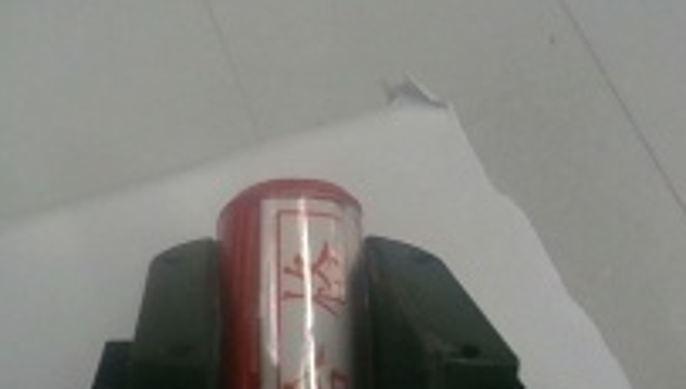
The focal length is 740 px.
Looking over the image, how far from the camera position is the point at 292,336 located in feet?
0.29

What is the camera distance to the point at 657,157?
19.7 cm

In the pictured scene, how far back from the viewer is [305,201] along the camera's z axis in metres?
0.10

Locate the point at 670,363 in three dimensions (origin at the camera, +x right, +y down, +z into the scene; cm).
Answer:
(7.2, 3.8, 17.5)

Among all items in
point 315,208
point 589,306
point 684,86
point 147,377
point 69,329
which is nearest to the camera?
point 147,377

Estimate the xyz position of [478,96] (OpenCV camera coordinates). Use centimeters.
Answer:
(3.3, -2.4, 19.6)

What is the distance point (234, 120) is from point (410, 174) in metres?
0.04

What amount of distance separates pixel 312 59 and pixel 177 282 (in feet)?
0.37

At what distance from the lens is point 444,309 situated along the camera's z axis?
0.09 metres

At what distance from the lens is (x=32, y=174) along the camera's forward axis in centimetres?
16.7

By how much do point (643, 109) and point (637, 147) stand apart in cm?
1.1

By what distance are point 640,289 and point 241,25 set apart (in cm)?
11.6

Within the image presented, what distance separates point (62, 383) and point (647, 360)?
130 millimetres

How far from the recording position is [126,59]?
7.24 inches

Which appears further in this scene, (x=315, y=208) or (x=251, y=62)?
(x=251, y=62)

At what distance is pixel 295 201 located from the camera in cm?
9.8

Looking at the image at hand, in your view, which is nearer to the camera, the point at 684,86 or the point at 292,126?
the point at 292,126

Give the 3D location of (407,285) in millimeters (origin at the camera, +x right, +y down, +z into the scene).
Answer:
(7, 11, 90)

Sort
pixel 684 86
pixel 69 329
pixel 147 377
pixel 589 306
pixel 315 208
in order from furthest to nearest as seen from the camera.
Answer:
1. pixel 684 86
2. pixel 589 306
3. pixel 69 329
4. pixel 315 208
5. pixel 147 377

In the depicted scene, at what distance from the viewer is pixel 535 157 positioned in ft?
0.63

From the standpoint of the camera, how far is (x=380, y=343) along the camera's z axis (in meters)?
0.09
